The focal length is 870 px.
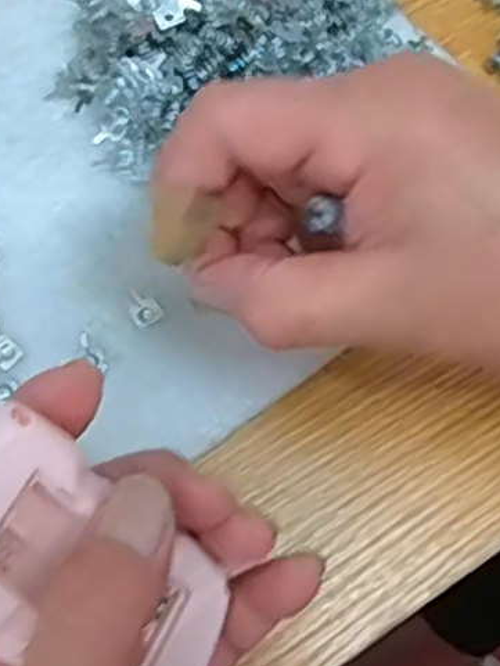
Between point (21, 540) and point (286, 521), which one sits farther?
point (286, 521)

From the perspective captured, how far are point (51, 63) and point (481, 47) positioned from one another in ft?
0.567

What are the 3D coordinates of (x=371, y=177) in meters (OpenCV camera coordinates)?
(0.028, -0.037, 0.208)

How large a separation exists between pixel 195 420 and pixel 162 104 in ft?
0.355

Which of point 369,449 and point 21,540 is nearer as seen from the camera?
point 21,540

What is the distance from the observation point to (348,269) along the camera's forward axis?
222 mm

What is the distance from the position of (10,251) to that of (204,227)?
0.083 m

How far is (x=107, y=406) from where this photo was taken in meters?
0.275

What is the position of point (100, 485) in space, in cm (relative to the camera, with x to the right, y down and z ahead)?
(-3.8, 3.8, 21.8)

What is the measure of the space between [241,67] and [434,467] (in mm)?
148

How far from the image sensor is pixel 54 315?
0.924ft

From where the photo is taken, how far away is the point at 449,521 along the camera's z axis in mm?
294

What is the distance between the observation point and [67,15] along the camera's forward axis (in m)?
0.312

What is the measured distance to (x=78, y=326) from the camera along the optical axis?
0.281 m

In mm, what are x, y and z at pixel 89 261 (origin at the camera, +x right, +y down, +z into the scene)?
(-55, -24, 289)

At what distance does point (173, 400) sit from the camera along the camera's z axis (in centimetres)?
28.1

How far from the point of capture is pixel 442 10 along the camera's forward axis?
365 millimetres

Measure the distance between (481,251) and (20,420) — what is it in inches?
4.45

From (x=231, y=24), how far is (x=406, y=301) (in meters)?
0.137

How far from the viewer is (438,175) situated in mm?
204
